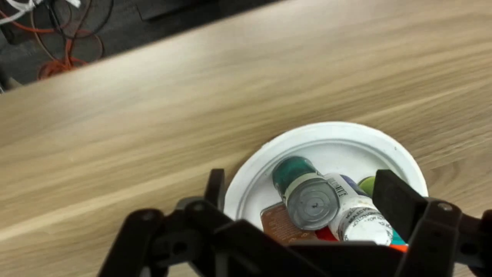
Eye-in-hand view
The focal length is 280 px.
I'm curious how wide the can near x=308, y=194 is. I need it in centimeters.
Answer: 3.6 cm or so.
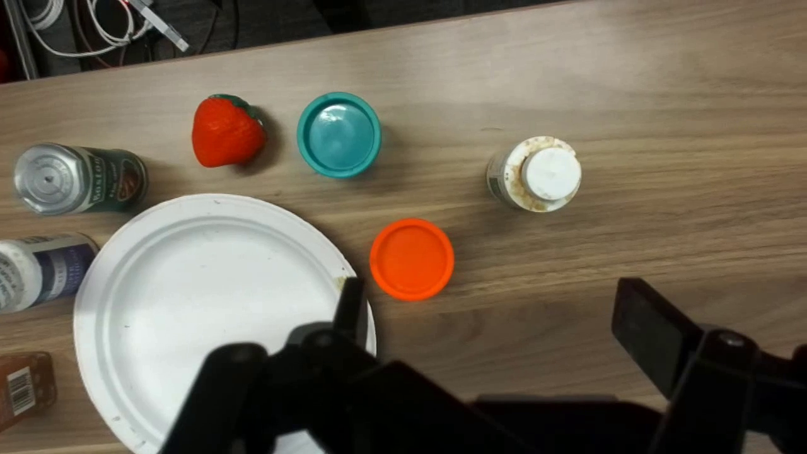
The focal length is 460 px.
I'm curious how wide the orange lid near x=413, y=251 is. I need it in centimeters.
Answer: 5.1 cm or so.
